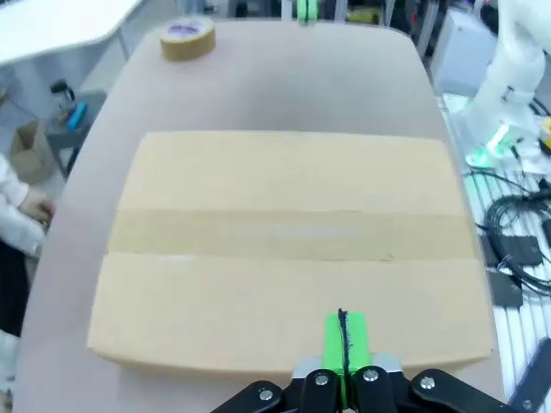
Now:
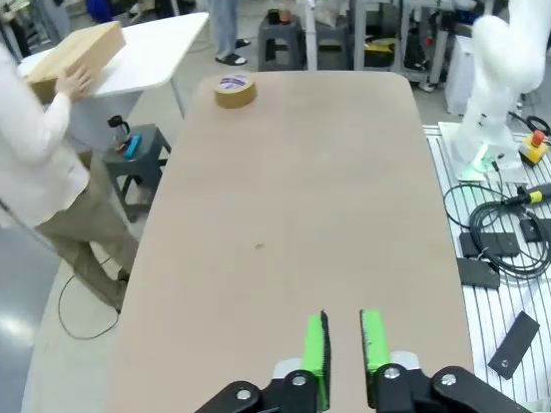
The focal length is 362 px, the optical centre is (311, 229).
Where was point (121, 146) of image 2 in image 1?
[64, 114]
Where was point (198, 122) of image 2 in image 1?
[137, 79]
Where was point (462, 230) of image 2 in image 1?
[478, 231]
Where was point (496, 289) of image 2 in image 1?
[517, 309]
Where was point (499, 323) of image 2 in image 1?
[519, 352]
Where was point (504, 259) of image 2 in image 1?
[526, 270]
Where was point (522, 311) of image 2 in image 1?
[546, 336]
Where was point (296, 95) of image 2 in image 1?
[269, 47]
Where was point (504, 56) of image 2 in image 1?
[547, 15]
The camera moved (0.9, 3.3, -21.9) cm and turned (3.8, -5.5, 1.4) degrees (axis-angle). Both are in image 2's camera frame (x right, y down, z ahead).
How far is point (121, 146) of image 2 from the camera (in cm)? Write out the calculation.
Match in image 1: (64, 114)
Lens distortion: too large to triangulate
Depth by eye ≈ 152.5 cm
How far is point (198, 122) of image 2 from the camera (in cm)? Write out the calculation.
Match in image 1: (137, 79)
Lens distortion: too large to triangulate
Depth by eye ≈ 85.7 cm
